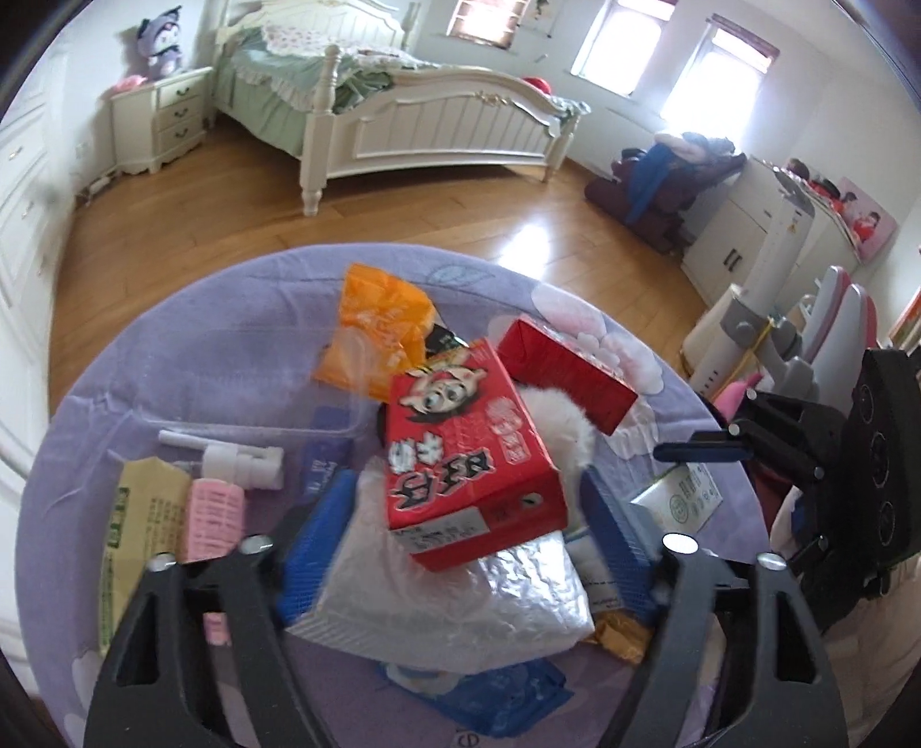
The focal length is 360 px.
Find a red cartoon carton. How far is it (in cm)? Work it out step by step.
Position in the image: (472, 455)
Edges: (385, 482), (535, 428)
Size in pixels = √((535 − 385)² + (482 − 428)²) = 159 px
Actual size ≈ 5.1 cm
Depth = focal length × actual size / size in pixels = 360 × 5.1 / 159 = 11.5 cm
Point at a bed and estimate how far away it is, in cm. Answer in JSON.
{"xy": [402, 115], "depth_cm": 115.3}
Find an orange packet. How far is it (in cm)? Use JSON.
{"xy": [380, 322], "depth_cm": 19.2}
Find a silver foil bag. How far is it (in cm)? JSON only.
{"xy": [455, 598], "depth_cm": 10.4}
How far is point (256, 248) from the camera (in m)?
1.037
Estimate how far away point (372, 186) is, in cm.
149.3
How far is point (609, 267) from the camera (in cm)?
169.9
